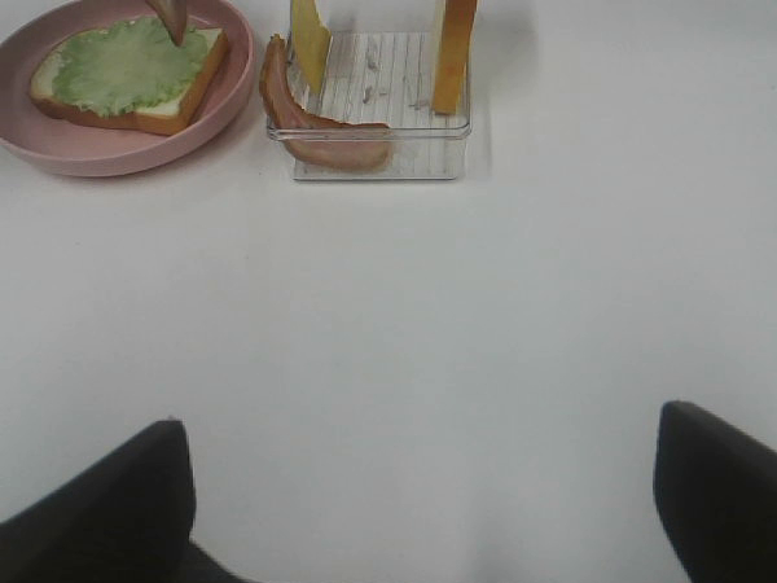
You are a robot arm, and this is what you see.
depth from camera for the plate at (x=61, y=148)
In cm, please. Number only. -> 46.2
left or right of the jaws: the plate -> left
